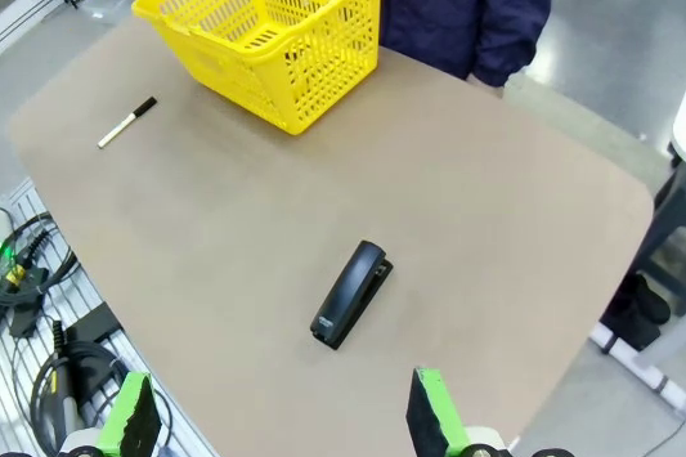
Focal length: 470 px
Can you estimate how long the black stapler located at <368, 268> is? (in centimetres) 11.4
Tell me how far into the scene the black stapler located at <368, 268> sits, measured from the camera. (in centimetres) 48.3
